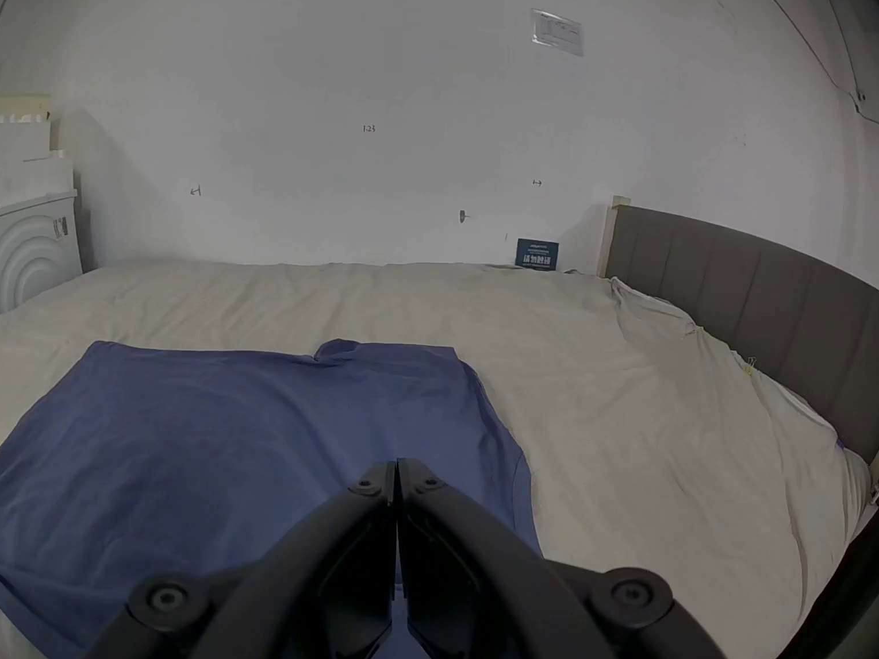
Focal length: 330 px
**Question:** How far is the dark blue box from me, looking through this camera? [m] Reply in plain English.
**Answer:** Roughly 1.171 m from the viewpoint.

